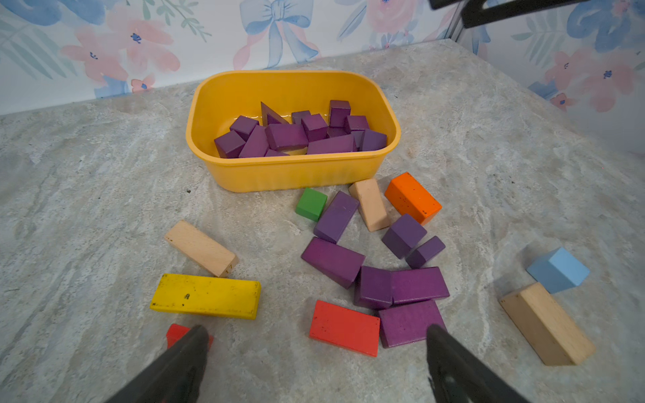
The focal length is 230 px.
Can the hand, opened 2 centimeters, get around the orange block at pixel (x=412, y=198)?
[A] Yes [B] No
[B] No
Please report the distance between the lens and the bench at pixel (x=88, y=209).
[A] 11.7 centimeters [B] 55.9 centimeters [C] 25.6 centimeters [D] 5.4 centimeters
[C] 25.6 centimeters
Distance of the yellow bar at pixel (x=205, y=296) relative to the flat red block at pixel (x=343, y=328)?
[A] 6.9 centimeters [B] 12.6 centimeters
[B] 12.6 centimeters
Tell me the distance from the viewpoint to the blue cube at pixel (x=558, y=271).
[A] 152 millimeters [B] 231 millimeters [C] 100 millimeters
[B] 231 millimeters
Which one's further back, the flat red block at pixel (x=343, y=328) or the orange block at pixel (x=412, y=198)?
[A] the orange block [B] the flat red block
[A] the orange block
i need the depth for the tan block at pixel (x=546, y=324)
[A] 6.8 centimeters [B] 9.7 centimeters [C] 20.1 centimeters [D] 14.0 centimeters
[C] 20.1 centimeters
